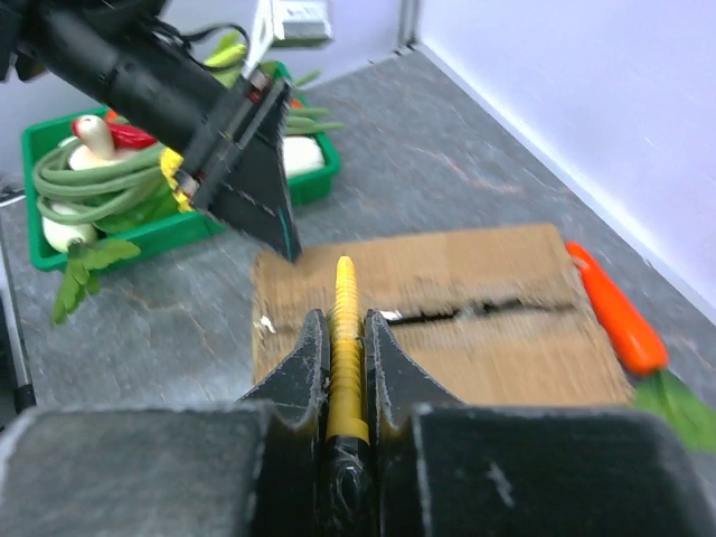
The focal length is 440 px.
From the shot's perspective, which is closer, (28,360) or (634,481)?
(634,481)

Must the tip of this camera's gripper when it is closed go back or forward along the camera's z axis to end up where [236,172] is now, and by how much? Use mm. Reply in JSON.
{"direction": "forward", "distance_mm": 138}

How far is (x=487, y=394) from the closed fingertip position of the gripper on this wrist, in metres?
0.175

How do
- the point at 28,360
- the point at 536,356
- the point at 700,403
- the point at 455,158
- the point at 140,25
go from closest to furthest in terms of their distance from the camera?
the point at 140,25 → the point at 536,356 → the point at 700,403 → the point at 28,360 → the point at 455,158

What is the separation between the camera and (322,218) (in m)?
0.581

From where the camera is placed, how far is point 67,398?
46.0 centimetres

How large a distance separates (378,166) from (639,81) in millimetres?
329

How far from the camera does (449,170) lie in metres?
0.625

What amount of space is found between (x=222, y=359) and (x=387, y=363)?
422 mm

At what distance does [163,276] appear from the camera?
53.6 cm

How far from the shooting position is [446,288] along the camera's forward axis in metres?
0.330

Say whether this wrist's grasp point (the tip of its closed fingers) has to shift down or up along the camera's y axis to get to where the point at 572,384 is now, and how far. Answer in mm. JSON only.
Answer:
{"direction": "down", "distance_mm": 59}

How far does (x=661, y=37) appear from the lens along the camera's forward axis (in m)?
0.458

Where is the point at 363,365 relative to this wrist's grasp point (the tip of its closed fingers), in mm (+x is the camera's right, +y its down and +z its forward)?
(4, 7, -33)

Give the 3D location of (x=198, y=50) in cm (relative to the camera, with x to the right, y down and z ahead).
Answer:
(-23.6, -32.6, 64.9)

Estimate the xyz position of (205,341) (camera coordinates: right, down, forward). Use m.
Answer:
(-0.170, 0.082, 0.493)

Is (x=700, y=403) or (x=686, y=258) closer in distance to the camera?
(x=700, y=403)

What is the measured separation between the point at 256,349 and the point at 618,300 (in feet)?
1.331

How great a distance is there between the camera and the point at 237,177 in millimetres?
289

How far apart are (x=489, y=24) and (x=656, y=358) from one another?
51.6 cm

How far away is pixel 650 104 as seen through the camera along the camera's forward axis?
0.496 m

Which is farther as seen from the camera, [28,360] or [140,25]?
[28,360]

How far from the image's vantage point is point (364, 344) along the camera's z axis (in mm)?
122

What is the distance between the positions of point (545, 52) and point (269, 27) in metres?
0.468

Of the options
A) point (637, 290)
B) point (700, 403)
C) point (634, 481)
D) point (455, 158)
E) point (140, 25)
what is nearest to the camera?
point (634, 481)

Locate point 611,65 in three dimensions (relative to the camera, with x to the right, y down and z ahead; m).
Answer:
(0.305, -0.244, 0.517)

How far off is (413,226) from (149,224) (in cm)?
32.1
